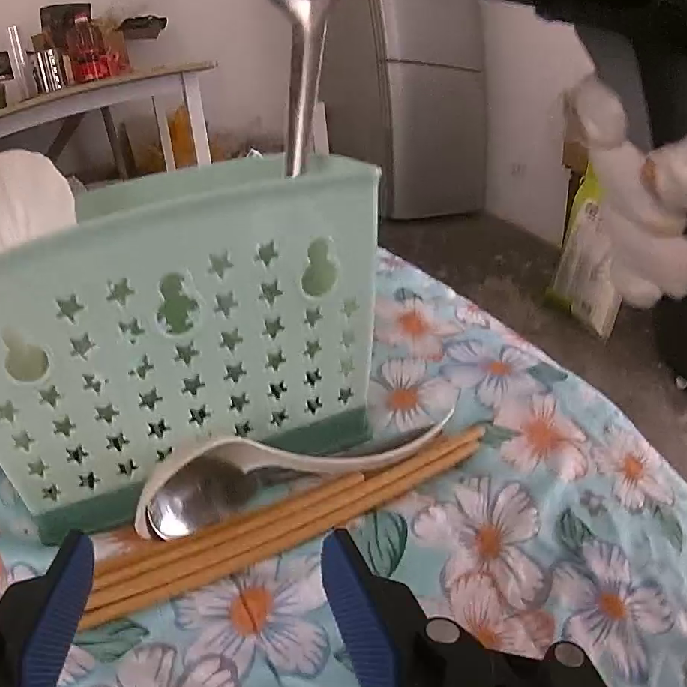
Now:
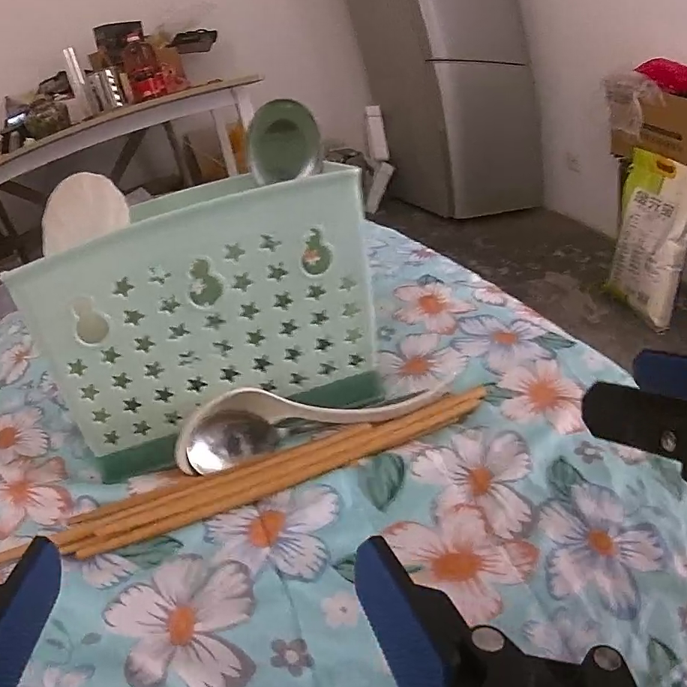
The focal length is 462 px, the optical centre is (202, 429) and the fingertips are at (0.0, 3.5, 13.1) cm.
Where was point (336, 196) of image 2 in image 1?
[351, 200]
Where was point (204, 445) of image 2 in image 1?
[170, 507]
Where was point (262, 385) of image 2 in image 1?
[238, 427]
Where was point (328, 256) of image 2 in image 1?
[333, 273]
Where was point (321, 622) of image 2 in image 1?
out of view
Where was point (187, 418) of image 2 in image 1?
[147, 472]
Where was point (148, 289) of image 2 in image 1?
[104, 310]
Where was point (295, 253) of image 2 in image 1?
[295, 268]
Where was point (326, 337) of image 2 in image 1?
[317, 370]
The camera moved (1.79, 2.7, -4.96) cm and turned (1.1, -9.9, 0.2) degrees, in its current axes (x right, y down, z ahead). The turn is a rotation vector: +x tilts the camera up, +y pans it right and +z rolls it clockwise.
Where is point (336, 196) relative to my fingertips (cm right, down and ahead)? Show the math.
Same point in image 1: (351, 200)
Lens distortion: large, but it mostly cancels out here
Corrected for the turn = (351, 200) rotated by (-1.1, 9.9, -0.2) degrees = (442, 194)
Disparity in x = 442 - 336 = 106 px
Pixels from centre = 442 - 202 = 240 px
Depth = (focal length * move right - pixels from centre * move ahead) / disparity = (462 * 1.79 - 240 * (-4.96)) / 106 = (826.98 - (-1190.4)) / 106 = 2017.38 / 106 = 19.0 cm
Right of the camera: about 6.3 cm
Down from the camera: about -10.8 cm
From the fingertips = (right, down, depth) - fingertips = (6.3, -10.8, 19.0) - (0.0, 3.5, 13.1) = (6.3, -14.3, 5.9) cm
Would closing now pinch that exact spot? no
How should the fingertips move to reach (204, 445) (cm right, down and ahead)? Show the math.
Same point in image 1: (170, 507)
Lens distortion: small
Corrected for the turn = (170, 507) rotated by (-1.1, 9.9, -0.2) degrees = (250, 516)
Disparity in y = 516 - 445 = 71 px
Pixels from centre = 516 - 429 = 87 px
Depth = (focal length * move down - pixels from centre * move ahead) / disparity = (462 * 2.7 - 87 * (-4.96)) / 71 = (1247.4 - (-431.52)) / 71 = 1678.92 / 71 = 23.6 cm
Right of the camera = (x - centre x) * depth / focal length = (204 - 202) * 23.6 / 462 = 0.1 cm
Down from the camera = (y - centre y) * depth / focal length = (445 - 429) * 23.6 / 462 = 0.8 cm
From the fingertips = (right, down, depth) - fingertips = (0.1, 0.8, 23.6) - (0.0, 3.5, 13.1) = (0.1, -2.7, 10.5) cm
Would closing now pinch that exact spot? no
